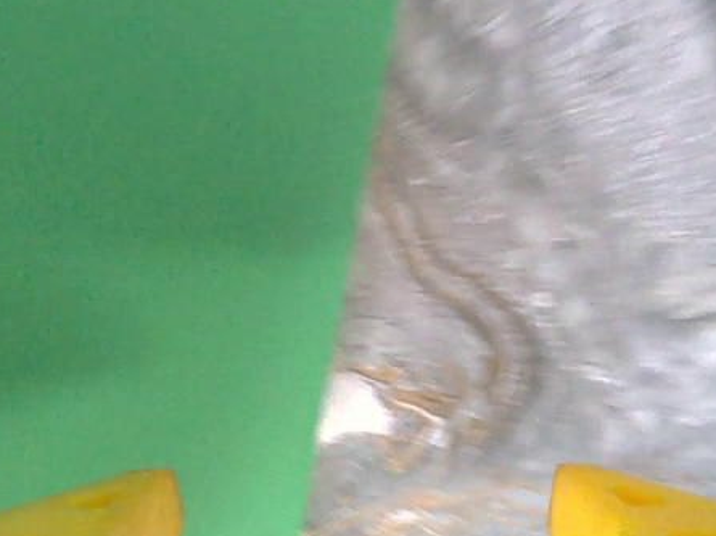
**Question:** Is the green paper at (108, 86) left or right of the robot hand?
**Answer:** left

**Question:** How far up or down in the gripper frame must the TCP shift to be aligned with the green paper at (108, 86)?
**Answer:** up by 53 mm

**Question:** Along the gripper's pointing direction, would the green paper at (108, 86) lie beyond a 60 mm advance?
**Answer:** nope

